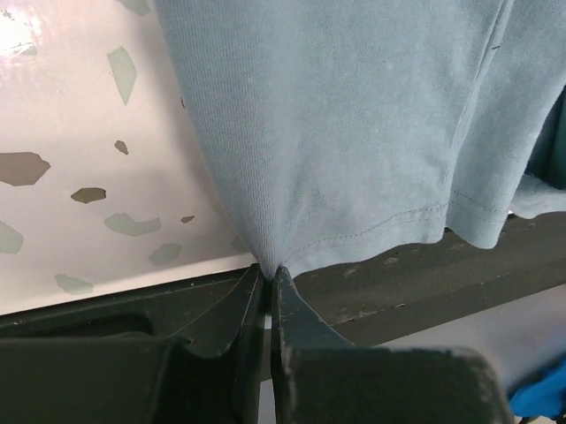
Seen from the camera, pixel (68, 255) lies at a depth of 127 millimetres.
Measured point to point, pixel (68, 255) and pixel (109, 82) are 68 millimetres apart.
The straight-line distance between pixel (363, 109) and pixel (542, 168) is 136 millimetres.
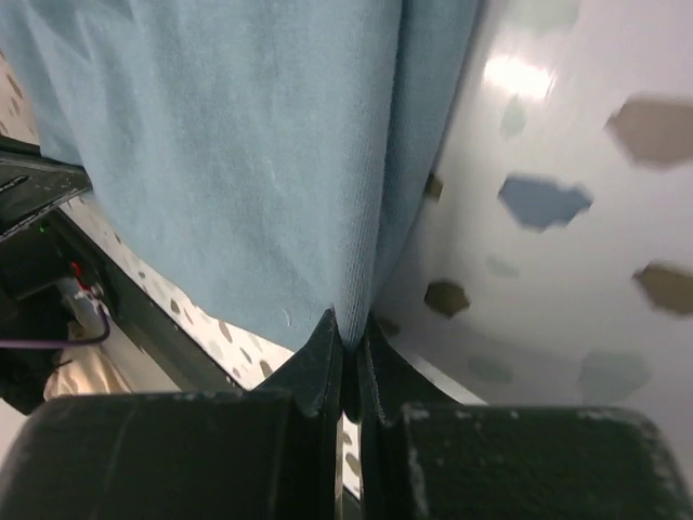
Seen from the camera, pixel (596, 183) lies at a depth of 81 millimetres.
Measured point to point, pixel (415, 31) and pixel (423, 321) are 81 millimetres apart.
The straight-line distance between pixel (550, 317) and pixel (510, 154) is 40 millimetres.
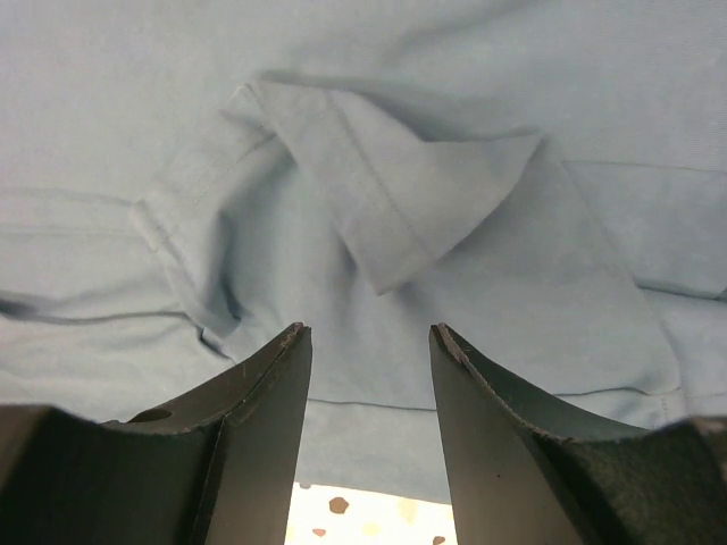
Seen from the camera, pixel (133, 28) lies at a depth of 200 millimetres.
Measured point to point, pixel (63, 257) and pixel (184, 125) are 120 millimetres apart.
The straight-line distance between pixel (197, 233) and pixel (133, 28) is 95 millimetres.
